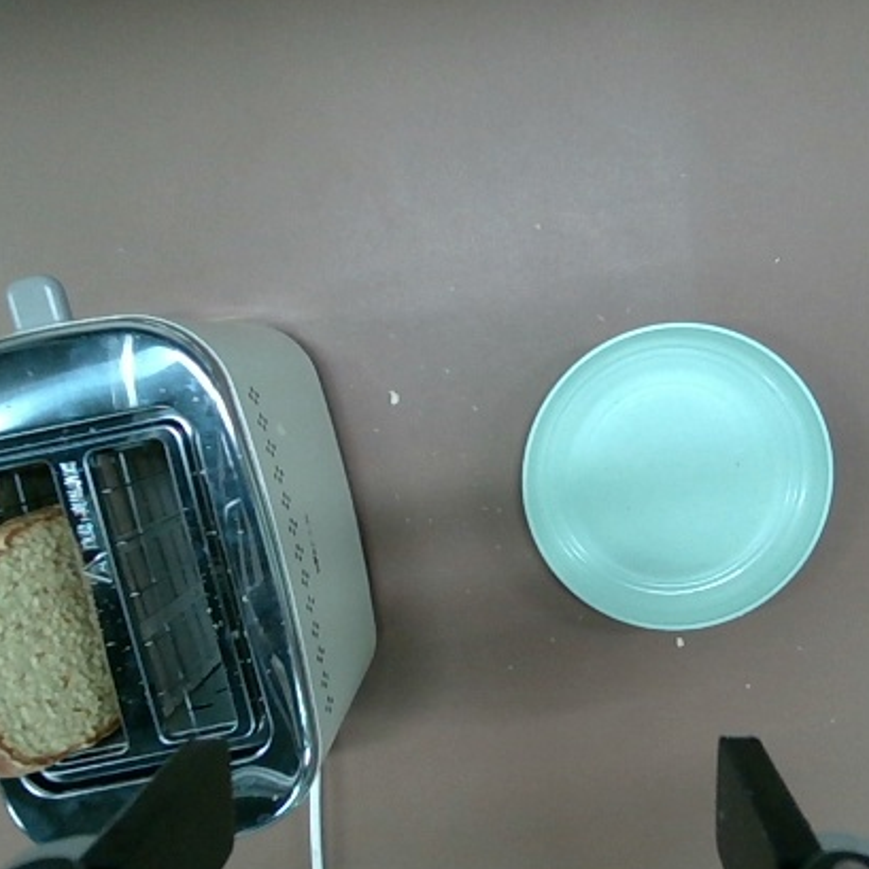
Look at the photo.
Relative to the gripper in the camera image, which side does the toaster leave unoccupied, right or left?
Right
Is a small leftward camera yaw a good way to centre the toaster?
Yes
